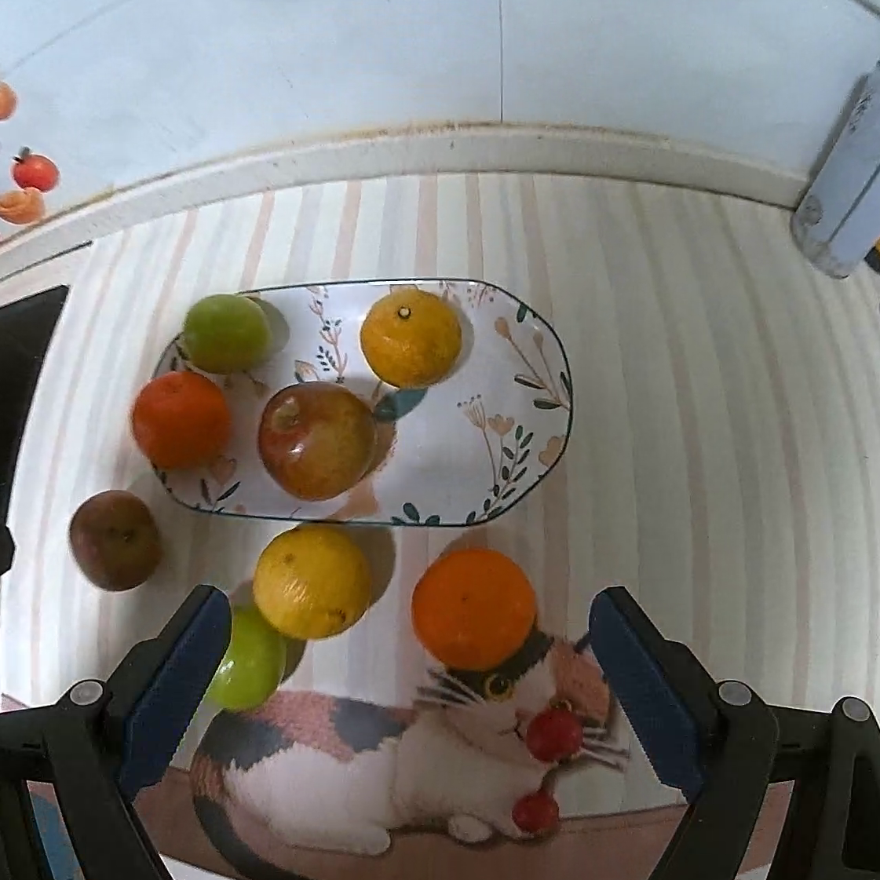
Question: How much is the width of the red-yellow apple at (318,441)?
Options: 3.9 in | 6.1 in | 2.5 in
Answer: 2.5 in

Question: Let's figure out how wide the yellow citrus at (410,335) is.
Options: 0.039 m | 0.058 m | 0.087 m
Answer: 0.058 m

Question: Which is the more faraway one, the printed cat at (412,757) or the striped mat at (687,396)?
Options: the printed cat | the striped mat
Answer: the striped mat

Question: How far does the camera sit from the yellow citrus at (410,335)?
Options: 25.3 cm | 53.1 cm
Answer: 25.3 cm

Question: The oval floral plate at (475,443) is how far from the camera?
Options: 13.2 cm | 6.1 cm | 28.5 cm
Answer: 28.5 cm

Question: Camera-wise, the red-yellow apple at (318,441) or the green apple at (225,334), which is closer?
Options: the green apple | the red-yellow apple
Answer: the red-yellow apple

